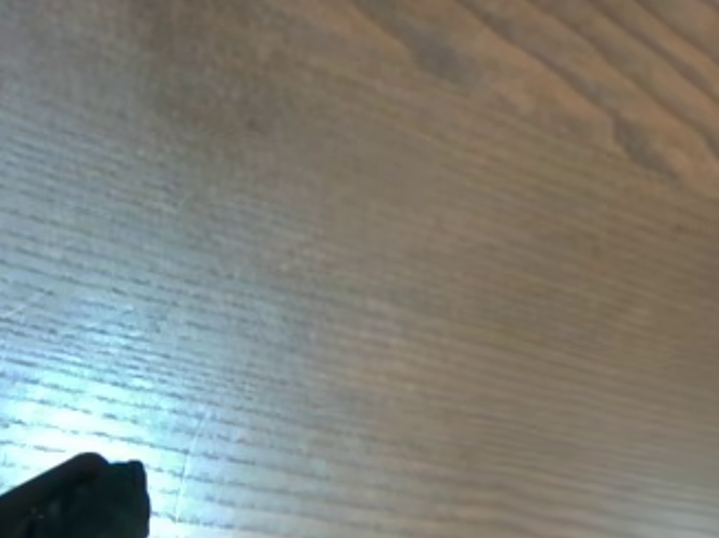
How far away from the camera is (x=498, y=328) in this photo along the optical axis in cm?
25.8

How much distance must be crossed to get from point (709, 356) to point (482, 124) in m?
0.15

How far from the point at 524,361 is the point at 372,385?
59 mm

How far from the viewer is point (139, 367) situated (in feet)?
0.75

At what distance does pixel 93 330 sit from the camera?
0.725ft

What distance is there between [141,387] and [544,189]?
145 millimetres

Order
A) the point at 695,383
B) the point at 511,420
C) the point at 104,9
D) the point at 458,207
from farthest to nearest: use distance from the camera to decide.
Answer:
the point at 695,383 > the point at 511,420 > the point at 458,207 > the point at 104,9

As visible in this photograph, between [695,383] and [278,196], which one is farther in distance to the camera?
[695,383]

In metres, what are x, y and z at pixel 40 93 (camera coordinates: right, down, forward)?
(-0.081, -0.046, 0.197)

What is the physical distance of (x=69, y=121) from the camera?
0.20 meters

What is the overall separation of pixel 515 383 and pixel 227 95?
0.481 feet

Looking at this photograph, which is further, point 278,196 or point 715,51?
point 715,51

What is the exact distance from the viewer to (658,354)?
0.932 ft

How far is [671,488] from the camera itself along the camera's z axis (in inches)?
12.30

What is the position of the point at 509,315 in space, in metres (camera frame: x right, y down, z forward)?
(0.055, 0.017, 0.257)

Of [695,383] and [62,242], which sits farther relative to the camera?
[695,383]

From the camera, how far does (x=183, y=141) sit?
0.687 feet

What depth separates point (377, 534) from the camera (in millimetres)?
274

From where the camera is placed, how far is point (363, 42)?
0.697 feet

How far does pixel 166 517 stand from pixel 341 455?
5.9cm

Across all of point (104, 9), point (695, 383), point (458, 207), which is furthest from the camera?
point (695, 383)

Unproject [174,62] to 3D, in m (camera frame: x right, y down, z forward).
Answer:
(-0.049, -0.056, 0.202)

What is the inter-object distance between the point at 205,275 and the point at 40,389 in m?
0.06
